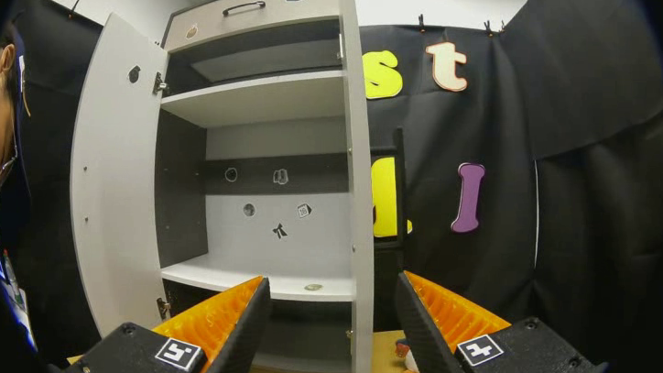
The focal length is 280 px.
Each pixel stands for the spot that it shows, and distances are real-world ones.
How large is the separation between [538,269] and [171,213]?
53.51 inches

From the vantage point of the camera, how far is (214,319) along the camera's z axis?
0.099 meters

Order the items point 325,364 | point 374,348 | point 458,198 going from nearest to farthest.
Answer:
point 325,364, point 374,348, point 458,198

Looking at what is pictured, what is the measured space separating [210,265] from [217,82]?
677 mm

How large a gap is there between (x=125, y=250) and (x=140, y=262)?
6.3 centimetres

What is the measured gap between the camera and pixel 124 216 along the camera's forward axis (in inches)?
19.52

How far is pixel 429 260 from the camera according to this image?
950mm

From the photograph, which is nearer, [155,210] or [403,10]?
[155,210]

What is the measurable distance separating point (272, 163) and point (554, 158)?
1.023 m

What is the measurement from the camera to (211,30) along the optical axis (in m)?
0.550

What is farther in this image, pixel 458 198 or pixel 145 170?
pixel 458 198

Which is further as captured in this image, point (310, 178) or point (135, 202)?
point (310, 178)

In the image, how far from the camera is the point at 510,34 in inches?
33.35

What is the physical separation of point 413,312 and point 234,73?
2.965 feet

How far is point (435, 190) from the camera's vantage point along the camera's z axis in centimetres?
96.0

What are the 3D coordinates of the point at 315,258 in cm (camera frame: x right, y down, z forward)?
(-4.6, 23.9, 78.6)

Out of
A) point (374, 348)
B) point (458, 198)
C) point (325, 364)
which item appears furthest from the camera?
point (458, 198)

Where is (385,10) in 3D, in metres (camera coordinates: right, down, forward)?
(0.268, -0.968, 1.056)

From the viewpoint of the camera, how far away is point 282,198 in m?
0.808

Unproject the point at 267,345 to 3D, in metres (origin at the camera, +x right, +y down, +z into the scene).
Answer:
(-0.155, 0.451, 0.563)

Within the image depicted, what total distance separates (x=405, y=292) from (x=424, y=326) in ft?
0.115

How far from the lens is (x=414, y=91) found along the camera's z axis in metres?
0.979

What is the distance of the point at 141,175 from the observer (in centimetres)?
56.0
